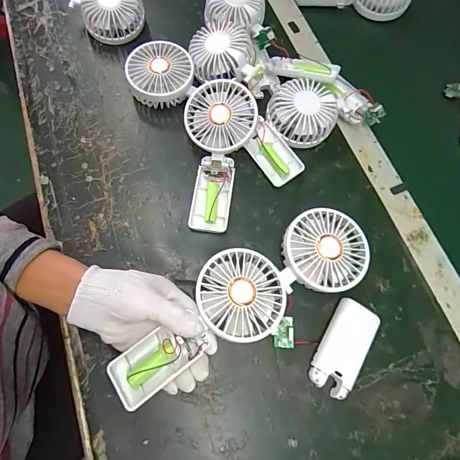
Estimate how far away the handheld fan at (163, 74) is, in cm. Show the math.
Endpoints: (124, 73), (194, 73)
True size ≈ 9.2 cm
Apparent size = 194 - 124 = 70 px
Focal length ≈ 340 px
Distance from the camera = focal length × true size / apparent size = 340 × 9.2 / 70 = 44.7 cm
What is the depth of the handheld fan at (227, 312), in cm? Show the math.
Endpoints: (273, 263), (128, 412)
True size ≈ 20.3 cm
Apparent size = √((273 - 128)² + (412 - 263)²) = 208 px
Distance from the camera = focal length × true size / apparent size = 340 × 20.3 / 208 = 33.2 cm
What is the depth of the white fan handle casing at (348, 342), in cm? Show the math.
Endpoints: (370, 310), (329, 396)
True size ≈ 9.9 cm
Apparent size = √((370 - 329)² + (396 - 310)²) = 95 px
Distance from the camera = focal length × true size / apparent size = 340 × 9.9 / 95 = 35.4 cm
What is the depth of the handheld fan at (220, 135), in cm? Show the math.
Endpoints: (220, 78), (220, 233)
True size ≈ 18.3 cm
Apparent size = 233 - 78 = 155 px
Distance from the camera = focal length × true size / apparent size = 340 × 18.3 / 155 = 40.1 cm
